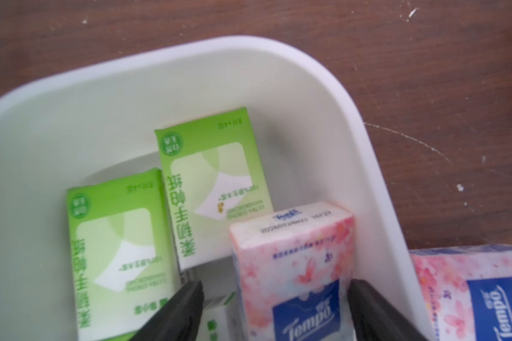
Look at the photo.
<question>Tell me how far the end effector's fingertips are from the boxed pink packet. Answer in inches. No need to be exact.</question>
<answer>around 1 inch</answer>
